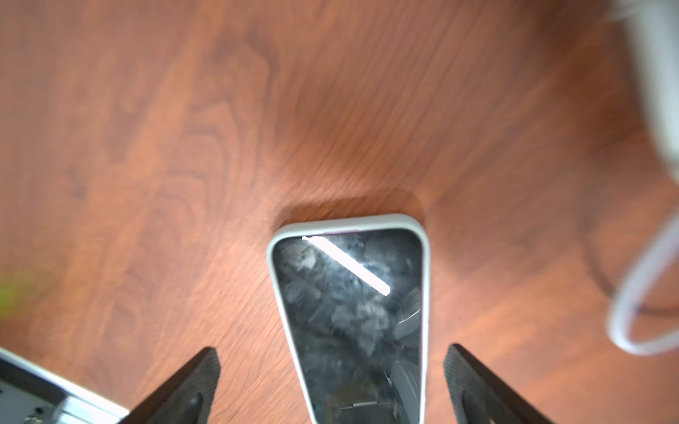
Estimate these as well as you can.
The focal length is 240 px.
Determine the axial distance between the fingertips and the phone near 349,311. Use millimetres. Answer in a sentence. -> The approach-axis offset between the TCP and the phone near 349,311 is 28 millimeters.
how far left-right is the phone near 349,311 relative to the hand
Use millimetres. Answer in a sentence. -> With respect to the gripper tips, the lateral displacement of the phone near 349,311 is 8 millimeters to the right.
